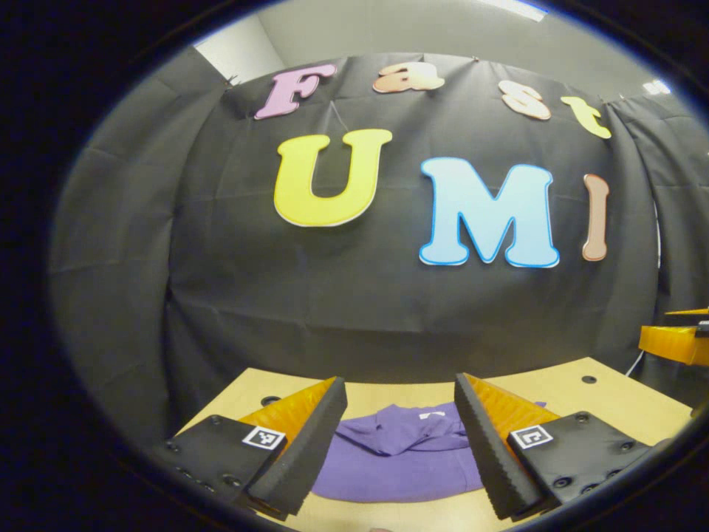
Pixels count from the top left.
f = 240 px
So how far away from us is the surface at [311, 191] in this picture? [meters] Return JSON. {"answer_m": 0.55}
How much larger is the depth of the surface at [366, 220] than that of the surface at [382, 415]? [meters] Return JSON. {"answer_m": 0.13}
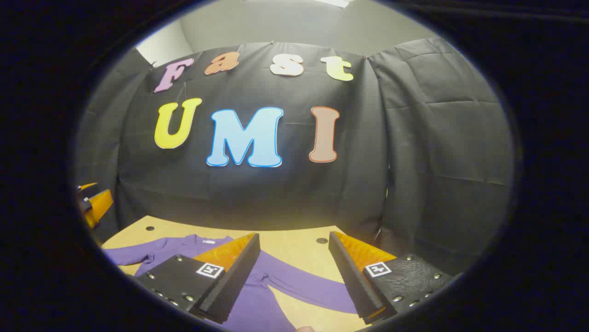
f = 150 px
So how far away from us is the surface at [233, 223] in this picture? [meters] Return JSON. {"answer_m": 0.55}
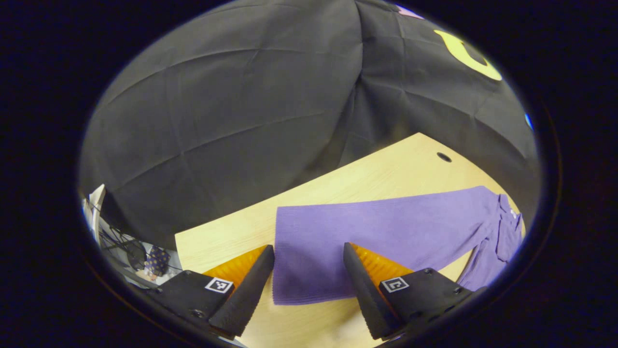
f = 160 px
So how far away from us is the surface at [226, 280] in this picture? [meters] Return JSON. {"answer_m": 0.07}
